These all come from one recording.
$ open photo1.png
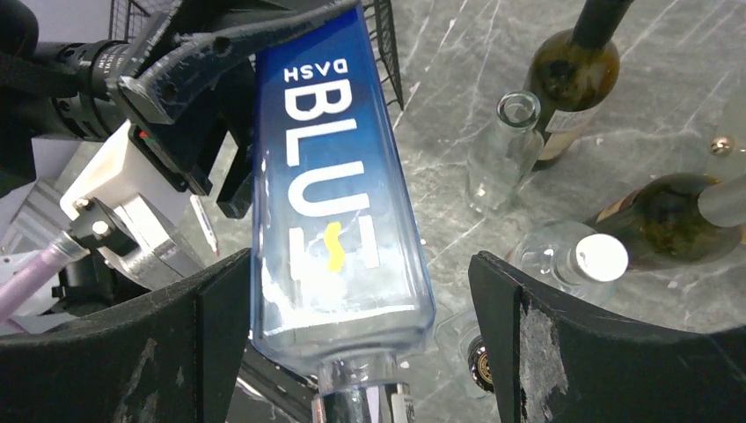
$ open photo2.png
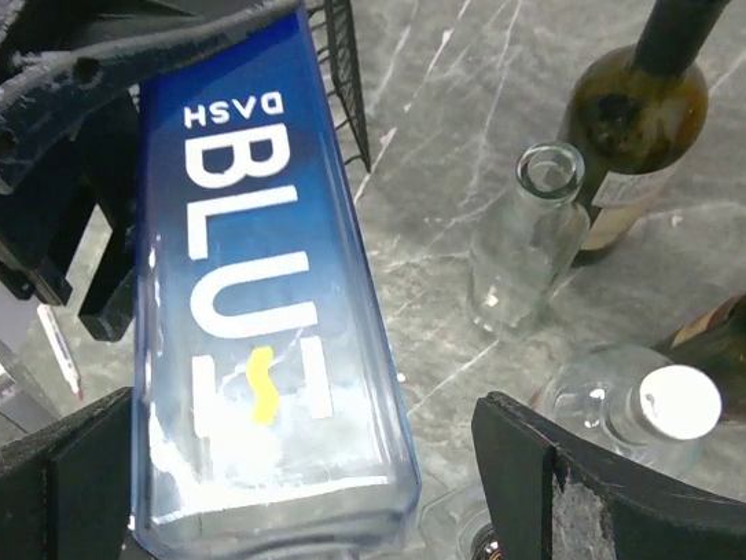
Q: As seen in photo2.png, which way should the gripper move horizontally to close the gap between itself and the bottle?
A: Right
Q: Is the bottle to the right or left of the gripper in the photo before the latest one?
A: Right
